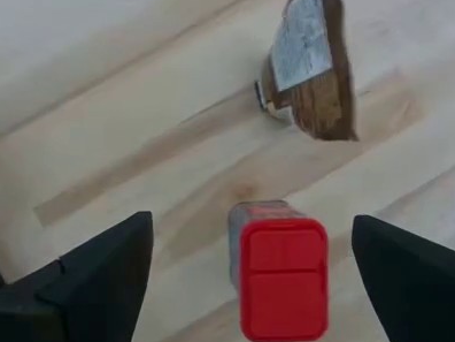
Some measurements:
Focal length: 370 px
The arm brings its fingertips to the red flip lid by translating the gripper 0.024 m right, 0.082 m down and 0.067 m forward.
